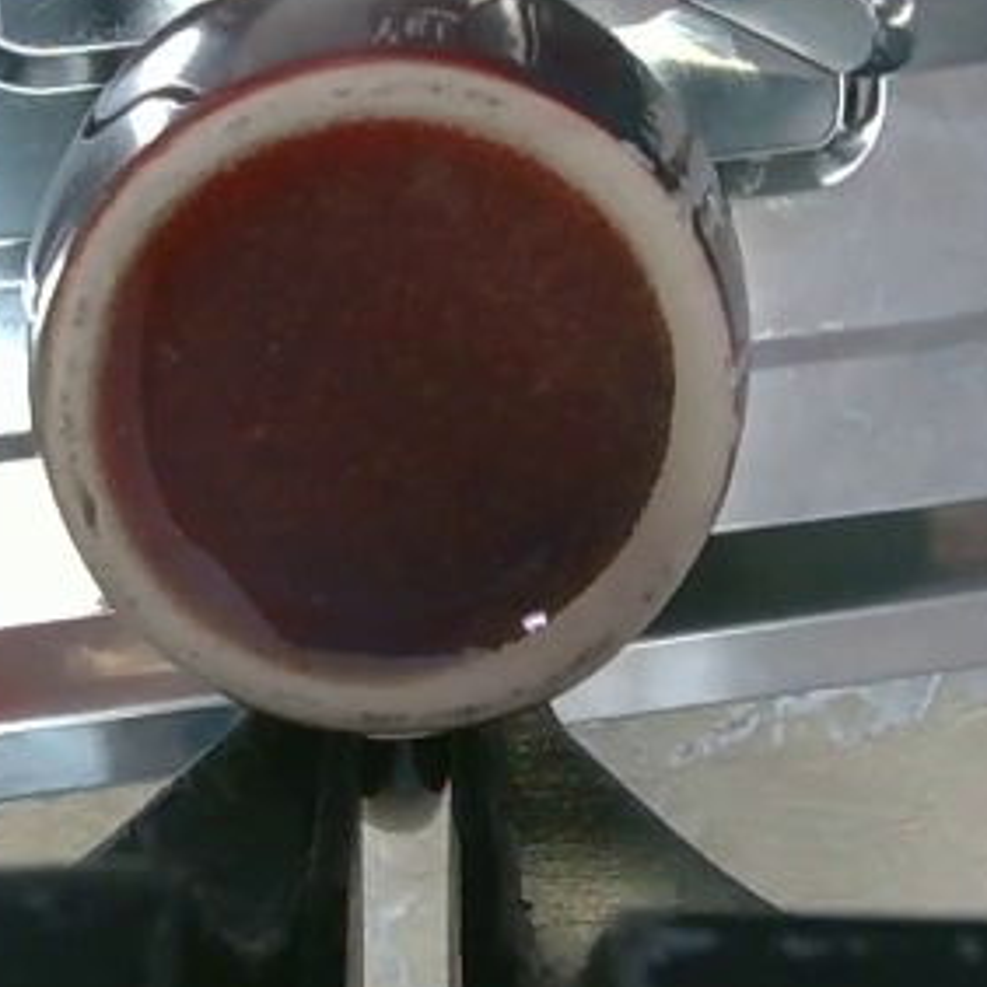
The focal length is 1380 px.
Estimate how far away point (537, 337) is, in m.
0.081
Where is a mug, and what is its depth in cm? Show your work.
Location: (390, 278)
Endpoints: (33, 343), (743, 343)
Apparent span = 743 - 33 = 710 px
True span ~ 4.2 cm
Depth = focal length * true span / apparent span = 1380 * 4.2 / 710 = 8.2 cm
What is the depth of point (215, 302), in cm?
8.1
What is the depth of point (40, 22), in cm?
15.8
